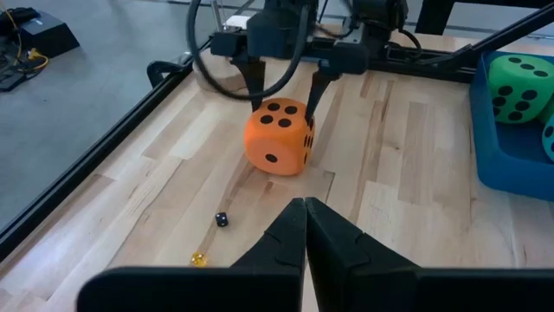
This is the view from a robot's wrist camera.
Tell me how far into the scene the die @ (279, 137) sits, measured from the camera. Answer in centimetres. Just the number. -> 34.4
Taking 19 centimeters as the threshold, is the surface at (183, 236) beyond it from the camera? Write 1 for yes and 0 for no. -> 1
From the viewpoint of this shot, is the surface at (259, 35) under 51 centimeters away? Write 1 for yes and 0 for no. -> 1
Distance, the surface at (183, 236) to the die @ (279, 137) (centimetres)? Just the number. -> 17.5
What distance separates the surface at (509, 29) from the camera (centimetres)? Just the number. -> 44.5
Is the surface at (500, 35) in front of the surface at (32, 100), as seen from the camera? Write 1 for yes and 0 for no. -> 1
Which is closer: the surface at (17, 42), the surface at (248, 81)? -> surface at (248, 81)
